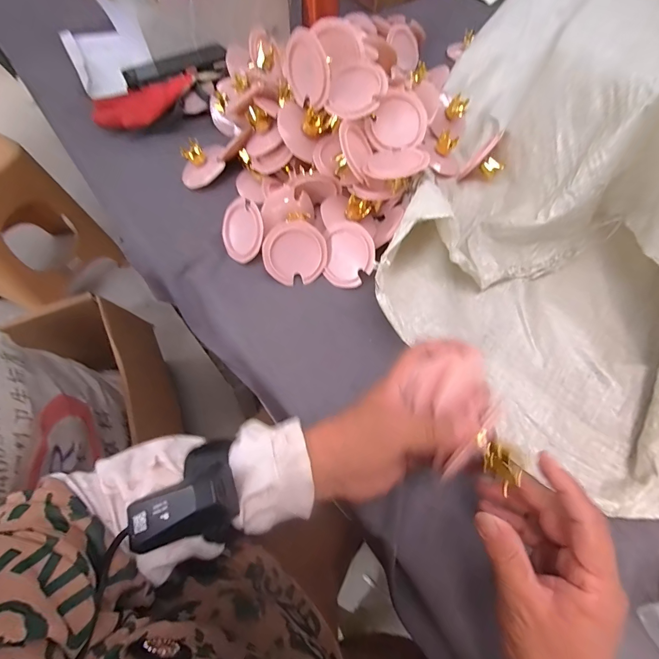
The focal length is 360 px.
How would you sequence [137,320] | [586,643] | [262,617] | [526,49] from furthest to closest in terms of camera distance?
[137,320]
[526,49]
[262,617]
[586,643]

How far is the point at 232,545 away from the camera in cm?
40.7

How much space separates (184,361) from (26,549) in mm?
865

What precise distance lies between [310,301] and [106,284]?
3.922ft

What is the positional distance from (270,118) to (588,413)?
1.669ft

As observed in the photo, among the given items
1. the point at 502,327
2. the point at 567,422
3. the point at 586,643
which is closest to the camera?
the point at 586,643

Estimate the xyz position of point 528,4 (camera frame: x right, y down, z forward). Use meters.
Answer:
(0.316, -0.518, 0.568)

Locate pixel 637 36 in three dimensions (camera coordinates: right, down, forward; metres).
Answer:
(0.415, -0.394, 0.479)

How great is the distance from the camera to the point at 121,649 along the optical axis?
22.1 centimetres

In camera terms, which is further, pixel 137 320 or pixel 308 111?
pixel 137 320

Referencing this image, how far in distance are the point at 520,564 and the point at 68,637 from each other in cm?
25.8

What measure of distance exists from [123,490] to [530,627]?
275 mm

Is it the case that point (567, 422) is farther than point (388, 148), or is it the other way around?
point (388, 148)

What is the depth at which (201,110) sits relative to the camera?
0.574 metres

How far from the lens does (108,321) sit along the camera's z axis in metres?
0.829

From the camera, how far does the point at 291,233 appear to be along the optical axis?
423 mm

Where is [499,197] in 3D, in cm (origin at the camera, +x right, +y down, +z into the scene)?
(23.1, -18.0, 48.5)

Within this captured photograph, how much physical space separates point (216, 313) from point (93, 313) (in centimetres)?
53.2

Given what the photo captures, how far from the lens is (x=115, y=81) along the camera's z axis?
0.646 metres

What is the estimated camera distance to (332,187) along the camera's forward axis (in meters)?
0.453

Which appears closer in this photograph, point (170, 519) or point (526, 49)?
point (170, 519)

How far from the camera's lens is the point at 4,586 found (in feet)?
0.597

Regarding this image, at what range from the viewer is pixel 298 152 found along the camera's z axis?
45.1 centimetres
